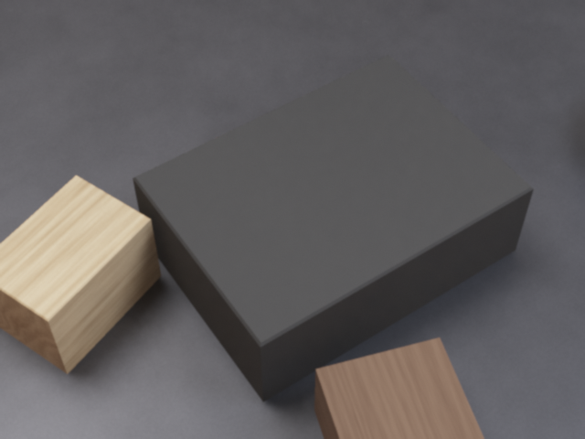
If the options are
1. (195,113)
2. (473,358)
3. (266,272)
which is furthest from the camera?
(195,113)

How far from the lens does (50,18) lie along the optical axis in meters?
0.438

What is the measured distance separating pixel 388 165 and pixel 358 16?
125 mm

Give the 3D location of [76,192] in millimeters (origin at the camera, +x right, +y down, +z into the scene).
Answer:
(-73, -9, 333)

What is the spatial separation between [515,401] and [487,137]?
11.7 centimetres

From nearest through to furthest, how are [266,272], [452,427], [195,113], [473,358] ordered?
[452,427] < [266,272] < [473,358] < [195,113]

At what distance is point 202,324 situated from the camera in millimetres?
340

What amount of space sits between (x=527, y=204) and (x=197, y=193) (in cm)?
11.2

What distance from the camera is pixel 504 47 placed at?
42.6cm

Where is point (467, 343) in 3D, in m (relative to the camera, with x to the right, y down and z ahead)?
(0.059, 0.042, 0.335)

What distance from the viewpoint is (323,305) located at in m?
0.301

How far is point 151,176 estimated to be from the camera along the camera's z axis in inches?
13.14

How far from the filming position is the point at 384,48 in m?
0.426

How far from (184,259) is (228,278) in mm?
23

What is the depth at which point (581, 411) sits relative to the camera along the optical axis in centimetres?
31.9

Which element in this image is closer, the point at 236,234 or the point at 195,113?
the point at 236,234

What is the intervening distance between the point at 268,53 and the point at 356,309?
15.2 cm

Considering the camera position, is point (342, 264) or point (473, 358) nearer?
point (342, 264)

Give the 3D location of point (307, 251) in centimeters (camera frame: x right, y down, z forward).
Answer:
(0.5, 1.0, 31.4)

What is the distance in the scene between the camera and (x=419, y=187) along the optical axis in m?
0.330

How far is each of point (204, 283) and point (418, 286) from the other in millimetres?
72

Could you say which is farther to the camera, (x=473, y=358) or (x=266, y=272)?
(x=473, y=358)

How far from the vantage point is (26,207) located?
0.372 m
